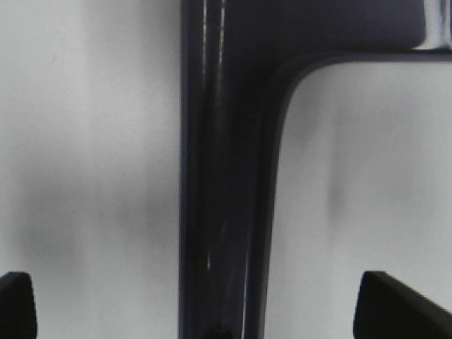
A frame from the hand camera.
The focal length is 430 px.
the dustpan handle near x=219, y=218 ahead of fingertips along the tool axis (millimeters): 42
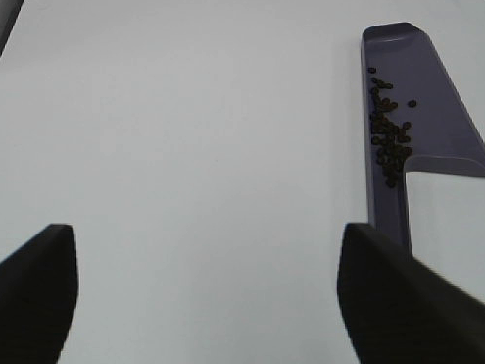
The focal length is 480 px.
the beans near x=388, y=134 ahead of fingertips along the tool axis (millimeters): 339
